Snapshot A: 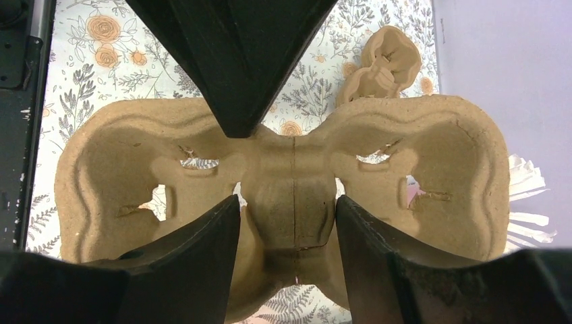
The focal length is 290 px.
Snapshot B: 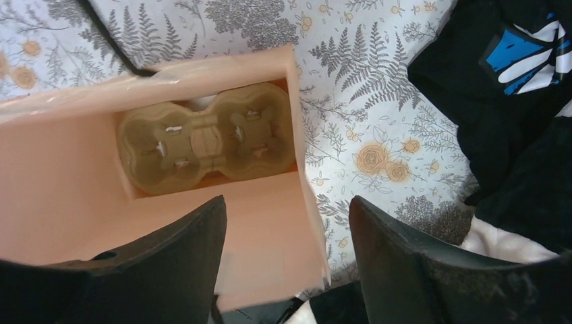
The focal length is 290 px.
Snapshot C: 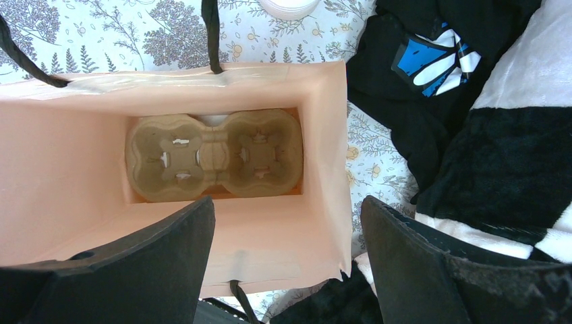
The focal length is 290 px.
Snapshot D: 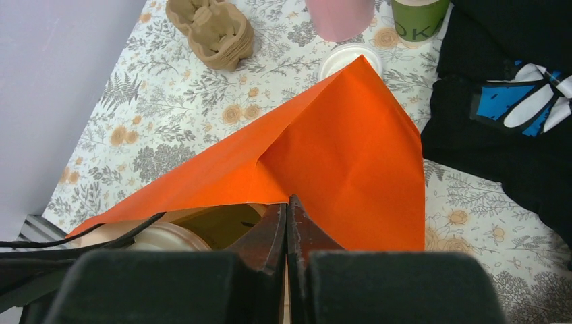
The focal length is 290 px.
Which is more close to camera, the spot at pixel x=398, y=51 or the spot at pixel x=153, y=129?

spot at pixel x=398, y=51

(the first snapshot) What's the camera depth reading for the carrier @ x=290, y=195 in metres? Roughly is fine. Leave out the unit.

0.13

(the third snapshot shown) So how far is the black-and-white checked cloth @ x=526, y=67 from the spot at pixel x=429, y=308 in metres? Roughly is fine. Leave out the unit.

0.36

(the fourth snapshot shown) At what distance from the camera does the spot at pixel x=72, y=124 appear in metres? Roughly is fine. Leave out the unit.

0.68

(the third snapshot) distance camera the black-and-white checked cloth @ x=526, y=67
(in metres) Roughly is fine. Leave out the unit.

0.32

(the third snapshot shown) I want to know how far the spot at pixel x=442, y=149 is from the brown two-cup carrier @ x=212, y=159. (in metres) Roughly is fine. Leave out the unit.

0.30

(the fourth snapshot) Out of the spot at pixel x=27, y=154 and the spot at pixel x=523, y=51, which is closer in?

spot at pixel x=523, y=51

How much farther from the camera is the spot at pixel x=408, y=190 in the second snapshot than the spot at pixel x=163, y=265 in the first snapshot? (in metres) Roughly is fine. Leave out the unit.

0.35

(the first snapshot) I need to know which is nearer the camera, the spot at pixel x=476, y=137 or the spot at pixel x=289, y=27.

spot at pixel x=289, y=27

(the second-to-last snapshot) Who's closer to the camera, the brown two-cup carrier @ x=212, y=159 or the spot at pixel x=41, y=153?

spot at pixel x=41, y=153

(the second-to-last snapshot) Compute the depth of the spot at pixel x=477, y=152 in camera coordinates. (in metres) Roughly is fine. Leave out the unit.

0.32

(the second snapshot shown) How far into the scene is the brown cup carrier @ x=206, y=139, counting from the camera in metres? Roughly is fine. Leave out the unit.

0.35

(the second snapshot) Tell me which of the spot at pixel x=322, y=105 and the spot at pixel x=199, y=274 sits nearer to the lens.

spot at pixel x=199, y=274

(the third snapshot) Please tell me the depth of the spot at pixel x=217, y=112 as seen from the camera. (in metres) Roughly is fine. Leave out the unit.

0.36

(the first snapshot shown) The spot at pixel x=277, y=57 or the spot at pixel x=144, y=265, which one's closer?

spot at pixel x=144, y=265

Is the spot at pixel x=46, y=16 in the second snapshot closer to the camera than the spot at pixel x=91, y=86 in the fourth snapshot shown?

Yes.

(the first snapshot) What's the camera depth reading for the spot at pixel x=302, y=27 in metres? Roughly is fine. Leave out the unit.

0.09

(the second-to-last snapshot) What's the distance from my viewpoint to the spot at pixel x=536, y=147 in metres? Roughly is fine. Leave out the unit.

0.28

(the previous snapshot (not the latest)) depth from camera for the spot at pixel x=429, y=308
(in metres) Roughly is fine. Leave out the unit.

0.08

